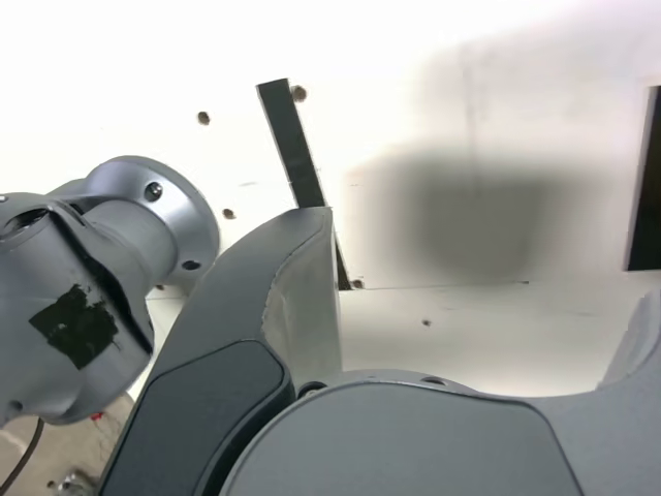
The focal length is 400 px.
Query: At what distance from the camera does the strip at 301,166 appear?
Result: Close to 24.9 centimeters.
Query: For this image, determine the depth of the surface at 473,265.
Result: Depth: 25.9 centimeters.
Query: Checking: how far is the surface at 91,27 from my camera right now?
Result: It's about 23.0 centimeters away.
